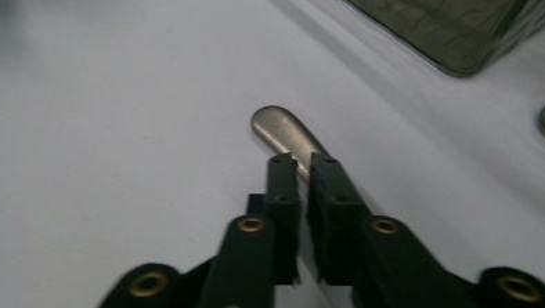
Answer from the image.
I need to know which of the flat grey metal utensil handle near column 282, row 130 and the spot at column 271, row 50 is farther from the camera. the spot at column 271, row 50
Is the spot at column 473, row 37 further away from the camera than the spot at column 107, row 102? no
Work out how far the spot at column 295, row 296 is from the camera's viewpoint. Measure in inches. 3.9 in
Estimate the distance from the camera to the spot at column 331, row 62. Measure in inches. 5.8 in
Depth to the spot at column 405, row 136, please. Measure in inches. 4.8 in
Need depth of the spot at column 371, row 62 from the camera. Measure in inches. 5.6 in
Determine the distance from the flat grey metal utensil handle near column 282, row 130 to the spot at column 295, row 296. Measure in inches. 2.3 in
